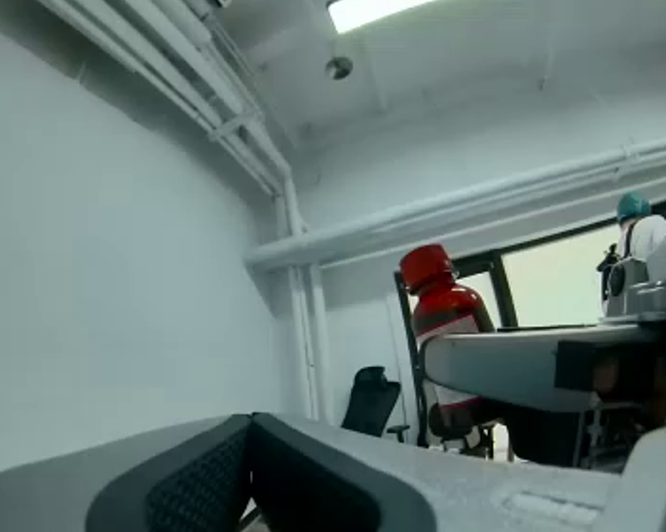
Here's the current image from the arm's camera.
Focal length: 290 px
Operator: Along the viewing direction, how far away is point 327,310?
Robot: 2.61 metres
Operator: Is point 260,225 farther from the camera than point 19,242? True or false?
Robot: True
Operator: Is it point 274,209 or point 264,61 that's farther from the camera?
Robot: Point 274,209
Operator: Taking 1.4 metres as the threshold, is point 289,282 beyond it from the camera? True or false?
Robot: True
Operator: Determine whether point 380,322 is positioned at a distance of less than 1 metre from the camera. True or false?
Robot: False
